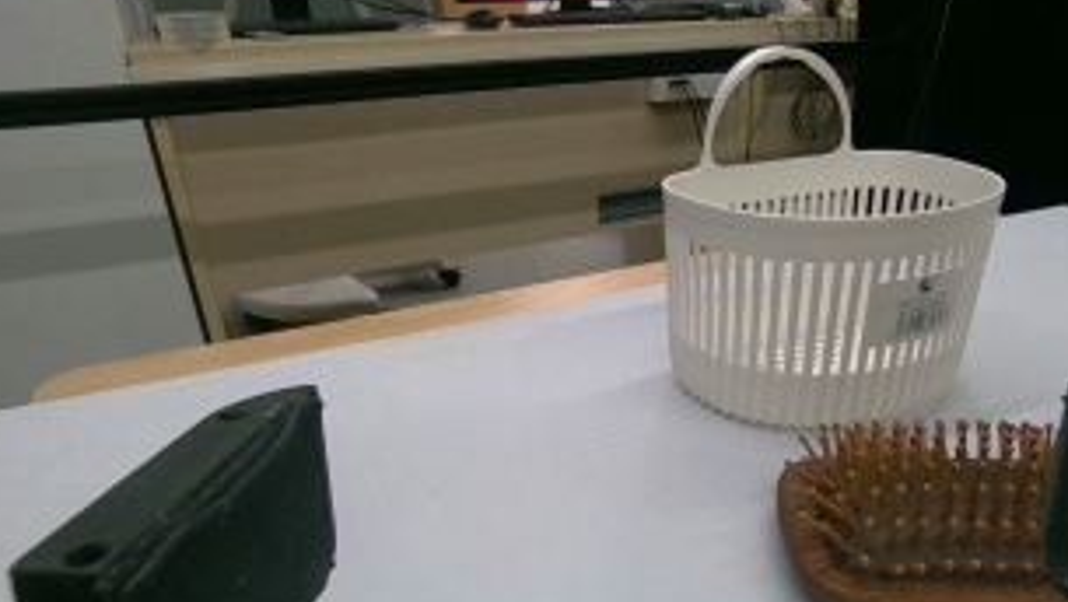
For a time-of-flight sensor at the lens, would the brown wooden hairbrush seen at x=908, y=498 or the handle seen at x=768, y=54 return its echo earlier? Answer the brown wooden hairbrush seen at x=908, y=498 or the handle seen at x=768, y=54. the brown wooden hairbrush
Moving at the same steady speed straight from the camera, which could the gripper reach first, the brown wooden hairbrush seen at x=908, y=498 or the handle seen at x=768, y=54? the brown wooden hairbrush
